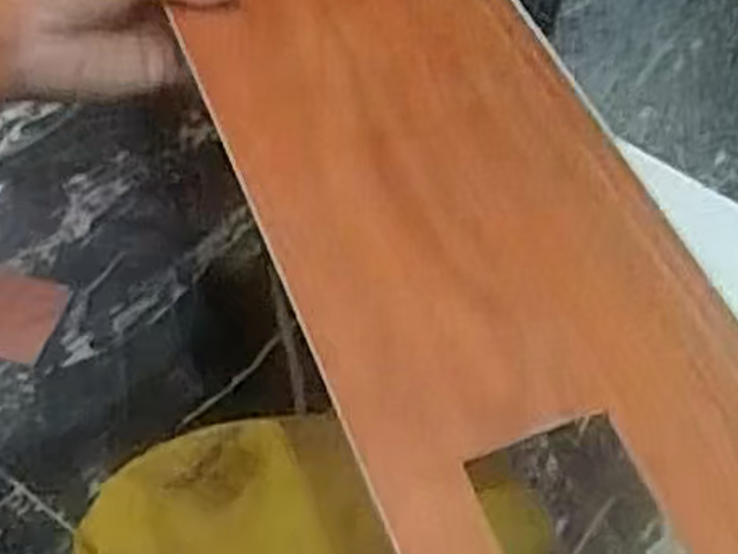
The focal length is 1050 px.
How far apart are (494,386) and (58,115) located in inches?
21.35

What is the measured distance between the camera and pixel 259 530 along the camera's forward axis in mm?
585

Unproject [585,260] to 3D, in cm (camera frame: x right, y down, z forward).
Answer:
(9.5, -0.7, 45.9)

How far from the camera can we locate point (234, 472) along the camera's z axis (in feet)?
2.022

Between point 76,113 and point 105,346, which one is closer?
point 105,346

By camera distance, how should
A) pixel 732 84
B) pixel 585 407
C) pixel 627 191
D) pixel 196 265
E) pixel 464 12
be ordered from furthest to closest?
pixel 732 84 > pixel 196 265 > pixel 464 12 > pixel 627 191 > pixel 585 407

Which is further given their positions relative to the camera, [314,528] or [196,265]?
[196,265]

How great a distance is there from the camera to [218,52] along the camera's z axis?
514 millimetres

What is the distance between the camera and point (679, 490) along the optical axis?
1.342 ft

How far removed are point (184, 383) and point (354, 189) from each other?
30.7cm

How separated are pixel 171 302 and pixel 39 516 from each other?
0.174m

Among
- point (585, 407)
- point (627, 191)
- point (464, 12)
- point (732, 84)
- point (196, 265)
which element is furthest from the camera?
point (732, 84)

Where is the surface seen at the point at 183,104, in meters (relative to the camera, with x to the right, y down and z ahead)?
(-0.149, -0.139, 0.836)

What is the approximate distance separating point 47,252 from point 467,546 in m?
0.488

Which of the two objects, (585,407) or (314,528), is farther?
(314,528)

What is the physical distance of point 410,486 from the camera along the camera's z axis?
400 mm

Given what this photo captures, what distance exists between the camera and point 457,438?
41.2cm

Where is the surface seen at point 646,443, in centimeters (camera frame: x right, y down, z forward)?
(11.0, 6.6, 41.8)

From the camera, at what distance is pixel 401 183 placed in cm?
47.7

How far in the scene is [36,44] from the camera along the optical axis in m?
0.505

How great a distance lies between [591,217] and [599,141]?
0.052 meters

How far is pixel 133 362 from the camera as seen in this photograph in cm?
74.4

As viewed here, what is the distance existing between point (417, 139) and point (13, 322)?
1.260 feet
